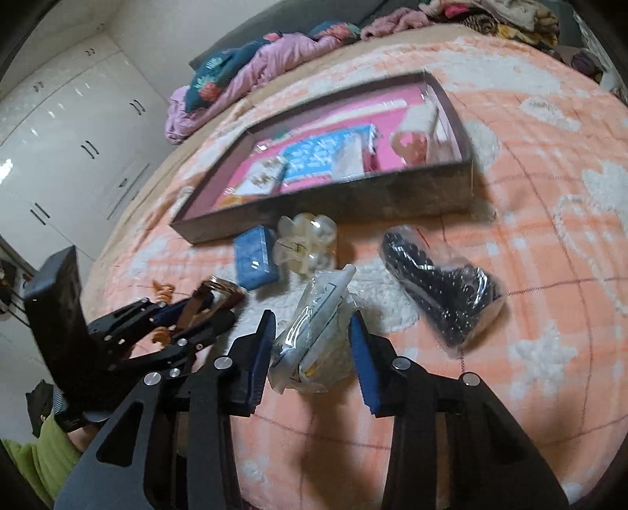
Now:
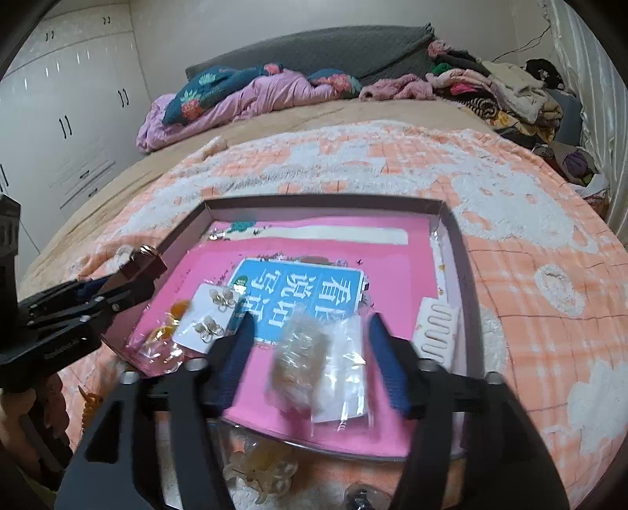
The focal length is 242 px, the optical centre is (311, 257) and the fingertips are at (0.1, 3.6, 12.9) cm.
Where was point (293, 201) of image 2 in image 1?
[313, 105]
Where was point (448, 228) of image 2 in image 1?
[432, 86]
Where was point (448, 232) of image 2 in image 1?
[432, 87]
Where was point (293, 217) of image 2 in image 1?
[316, 116]
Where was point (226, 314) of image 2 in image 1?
[275, 170]
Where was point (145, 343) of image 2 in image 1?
[222, 206]
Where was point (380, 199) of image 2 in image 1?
[377, 83]
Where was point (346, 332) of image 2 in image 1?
[364, 151]
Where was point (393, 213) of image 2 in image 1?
[390, 90]
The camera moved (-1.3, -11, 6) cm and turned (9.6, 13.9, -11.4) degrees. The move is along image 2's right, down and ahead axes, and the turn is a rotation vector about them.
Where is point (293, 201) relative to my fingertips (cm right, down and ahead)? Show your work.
Same point in image 1: (313, 105)
Lens distortion: too large to triangulate
Depth by eye ≈ 27.4 cm
Right of the camera ≈ -2.2 cm
Down from the camera ≈ -6.5 cm
Offset = (right, down, depth) − fingertips = (-2.2, -6.5, 27.4) − (0.1, 3.6, 12.9) = (-2.3, -10.1, 14.5) cm
Would the fingertips close on that exact spot? no
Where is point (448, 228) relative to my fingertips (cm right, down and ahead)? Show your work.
Same point in image 1: (432, 86)
Lens distortion: too large to triangulate
Depth by eye ≈ 20.3 cm
Right of the camera ≈ 13.0 cm
Down from the camera ≈ -2.8 cm
Offset = (right, down, depth) − fingertips = (13.0, -2.8, 20.3) − (0.1, 3.6, 12.9) = (12.9, -6.4, 7.4) cm
Would the fingertips close on that exact spot? no
